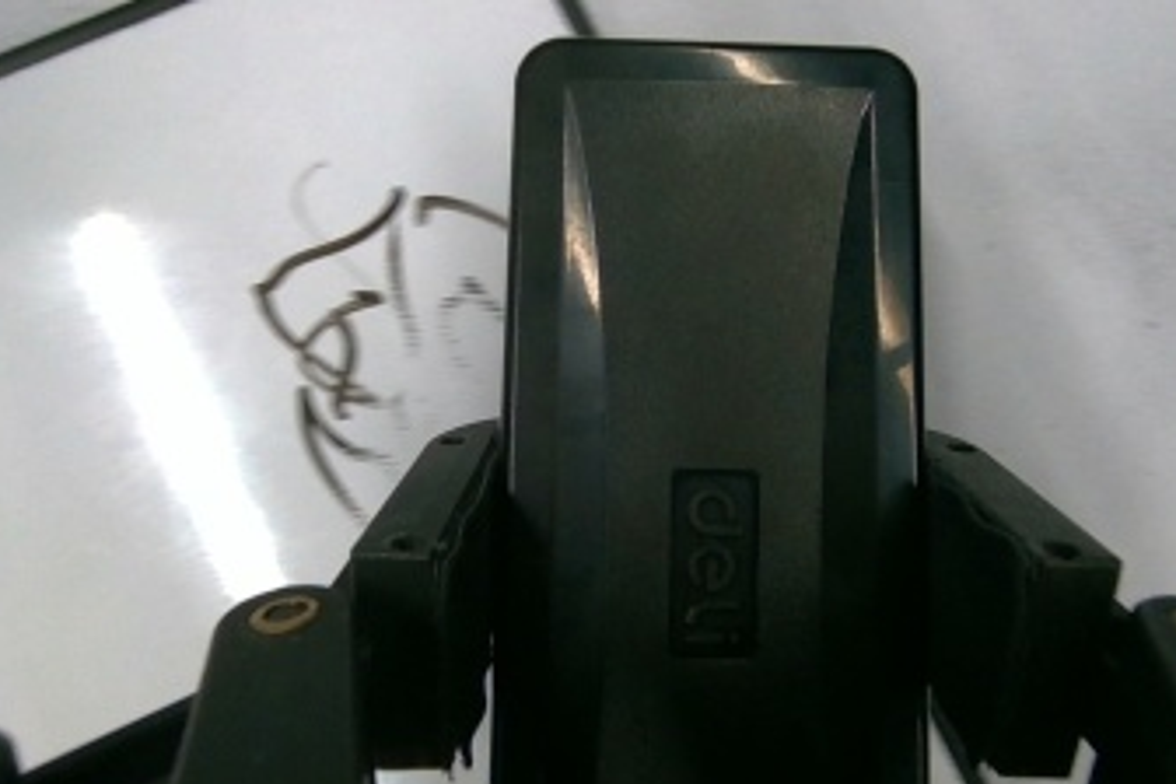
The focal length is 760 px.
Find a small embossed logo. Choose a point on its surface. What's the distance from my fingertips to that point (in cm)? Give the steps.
Where the fingertips would meet: pixel (678, 464), depth ≈ 11.2 cm
Small embossed logo: pixel (715, 495), depth ≈ 7.7 cm
Forward = object depth - fingertip depth = 7.7 - 11.2 = -3.5 cm
Right of the fingertips ≈ 0.1 cm
Down from the fingertips ≈ 0.1 cm
Straight-line distance = √(forward² + right² + down²) = √((-3.5)² + 0.1² + 0.1²) = 3.5 cm
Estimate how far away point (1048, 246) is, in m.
0.13
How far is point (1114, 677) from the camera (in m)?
0.06
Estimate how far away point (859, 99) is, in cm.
8.1
